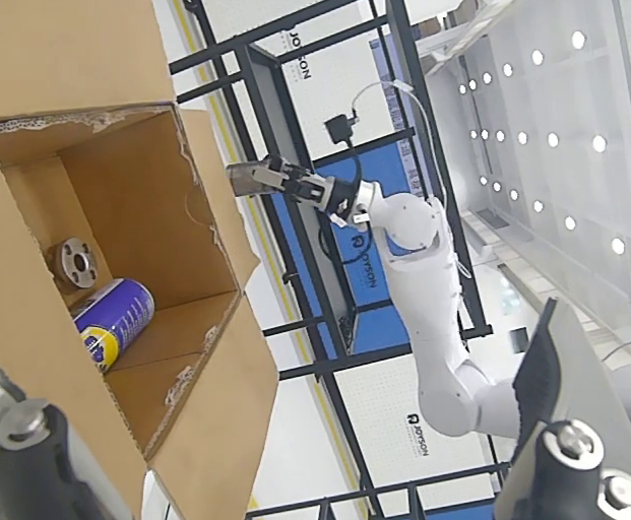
Input: what is distance of the flange located at <72, 261> to the camera
Output: The z-distance from the camera to the flange located at <72, 261> is 0.50 m.
Input: what is distance of the can located at <115, 315> to the camera
Output: The z-distance from the camera to the can located at <115, 315> is 0.48 m.
Input: what is distance of pixel <254, 86> to the camera
Output: The z-distance from the camera to pixel <254, 86> is 1.07 m.
Input: what is distance of pixel <588, 272> to the camera
Output: The z-distance from the camera to pixel <588, 272> is 5.83 m.
Input: what is distance of pixel <169, 47> to the camera
Output: The z-distance from the camera to pixel <169, 47> is 2.74 m.
